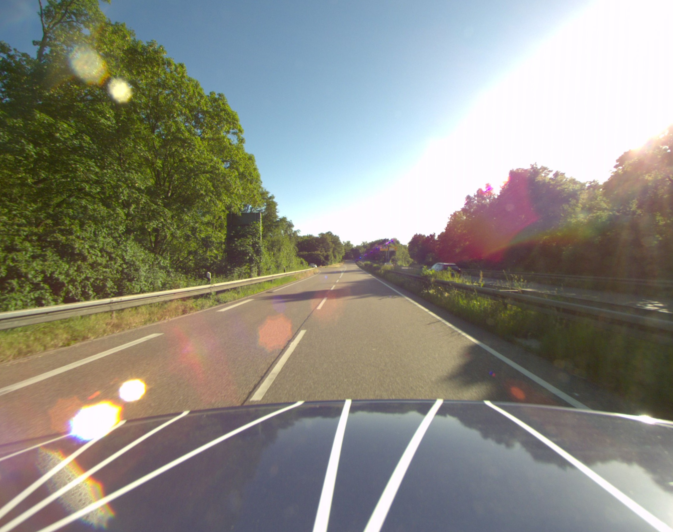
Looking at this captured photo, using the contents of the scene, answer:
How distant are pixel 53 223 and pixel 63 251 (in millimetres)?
1969

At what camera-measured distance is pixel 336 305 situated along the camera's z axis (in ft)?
34.9

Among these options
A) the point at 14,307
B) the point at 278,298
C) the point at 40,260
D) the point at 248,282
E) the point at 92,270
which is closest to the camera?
the point at 14,307

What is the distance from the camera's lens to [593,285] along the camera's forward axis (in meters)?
15.1

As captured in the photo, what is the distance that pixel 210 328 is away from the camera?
7462 millimetres

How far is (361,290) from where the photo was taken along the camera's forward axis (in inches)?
600

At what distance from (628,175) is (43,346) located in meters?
26.0

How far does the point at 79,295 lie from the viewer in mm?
8784

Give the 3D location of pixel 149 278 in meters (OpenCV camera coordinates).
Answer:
(-7.11, 0.47, 10.73)

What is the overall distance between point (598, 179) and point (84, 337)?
217 feet

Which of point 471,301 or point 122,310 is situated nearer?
point 122,310

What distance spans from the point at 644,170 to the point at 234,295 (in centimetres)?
2274

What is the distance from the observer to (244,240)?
53.7 ft

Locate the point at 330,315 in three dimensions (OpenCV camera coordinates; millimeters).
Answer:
(-151, 1568, 8525)

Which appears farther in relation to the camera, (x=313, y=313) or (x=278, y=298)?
(x=278, y=298)

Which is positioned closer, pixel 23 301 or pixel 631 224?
pixel 23 301

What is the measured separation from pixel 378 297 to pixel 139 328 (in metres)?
8.71

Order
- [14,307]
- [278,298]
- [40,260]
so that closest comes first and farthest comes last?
1. [14,307]
2. [40,260]
3. [278,298]

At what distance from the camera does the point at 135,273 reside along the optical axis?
1026 centimetres

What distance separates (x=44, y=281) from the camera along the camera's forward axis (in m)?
7.72

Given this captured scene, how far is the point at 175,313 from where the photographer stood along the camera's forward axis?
28.0 feet

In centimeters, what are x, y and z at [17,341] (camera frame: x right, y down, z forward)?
(-593, 141, 537)

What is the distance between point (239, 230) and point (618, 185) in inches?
940
